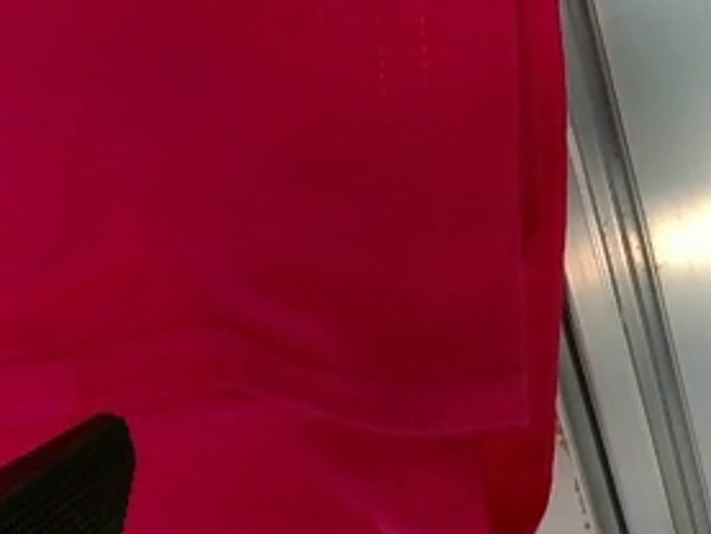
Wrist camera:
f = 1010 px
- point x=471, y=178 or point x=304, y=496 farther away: point x=304, y=496
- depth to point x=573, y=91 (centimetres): 18.9
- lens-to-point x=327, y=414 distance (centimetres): 19.6
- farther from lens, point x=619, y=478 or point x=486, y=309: point x=619, y=478
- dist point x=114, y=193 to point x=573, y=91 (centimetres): 8.9
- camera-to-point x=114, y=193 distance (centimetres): 19.5
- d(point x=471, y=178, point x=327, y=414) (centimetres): 5.4
